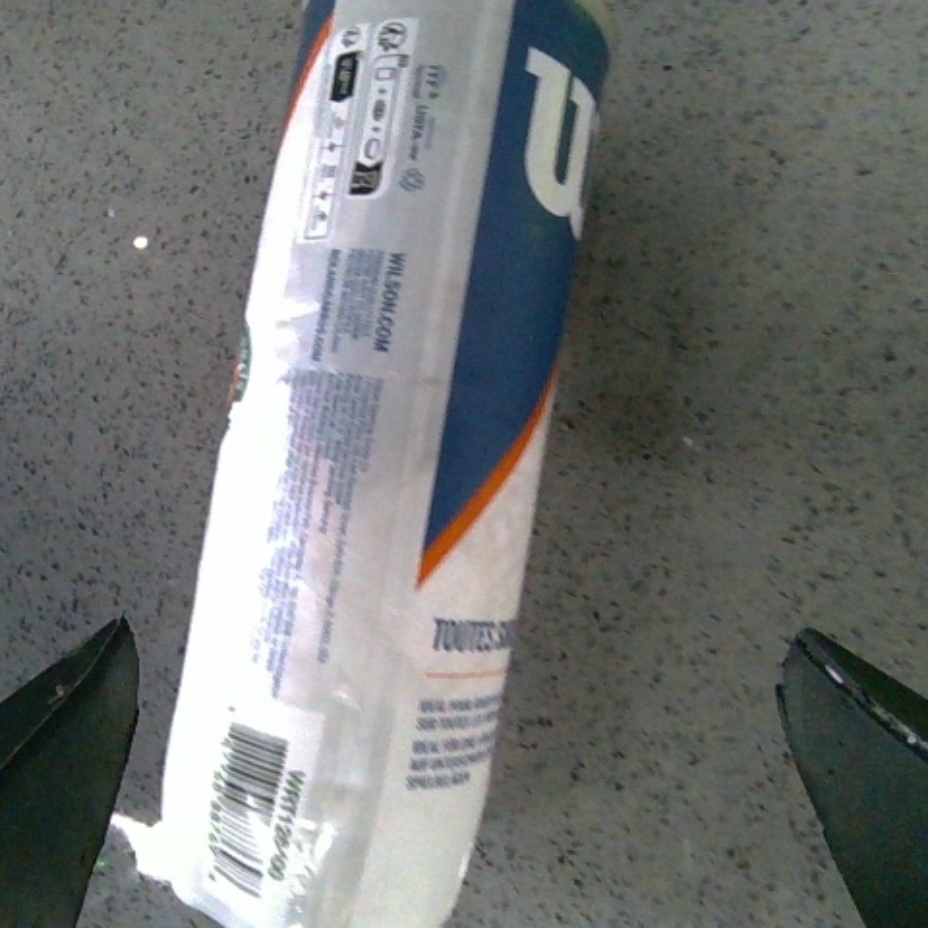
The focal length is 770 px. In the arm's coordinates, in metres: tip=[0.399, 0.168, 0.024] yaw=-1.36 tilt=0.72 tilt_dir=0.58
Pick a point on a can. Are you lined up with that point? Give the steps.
Can: pixel (376, 493)
Going straight down, the gripper lands at: (509, 622)
Offset right in the image ≈ -0.022 m
Offset up in the image ≈ 0.024 m
Image right, in the arm's axes = (cos(yaw), sin(yaw)) = (cos(-1.36), sin(-1.36)) = (0.209, -0.978)
Image up, in the arm's axes = (-sin(yaw), cos(yaw)) = (0.978, 0.209)
Move = offset right × image right + offset up × image up = -0.022 × (0.209, -0.978) + 0.024 × (0.978, 0.209) = (0.019, 0.027) m
Target = tip + move = (0.399, 0.168) + (0.019, 0.027) = (0.418, 0.195) m
Distance to move = √(0.019² + 0.027²) = 0.033 m
Lined up (within 0.02 m)? 0.033 ≥ 0.02, so no
